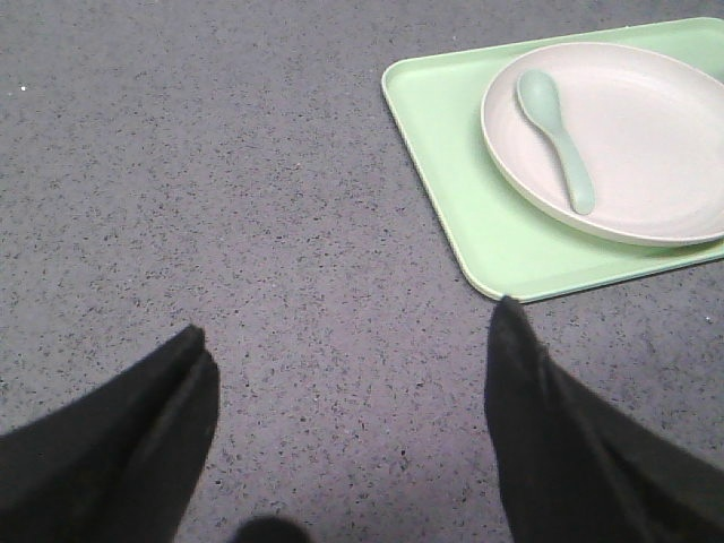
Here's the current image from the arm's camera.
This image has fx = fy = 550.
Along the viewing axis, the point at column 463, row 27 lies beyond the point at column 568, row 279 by 18.8 centimetres.
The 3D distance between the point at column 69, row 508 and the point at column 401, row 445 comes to 26.9 centimetres.
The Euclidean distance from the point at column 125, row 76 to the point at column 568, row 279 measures 42.0 centimetres.
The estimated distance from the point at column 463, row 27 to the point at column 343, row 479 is 45.4 centimetres.
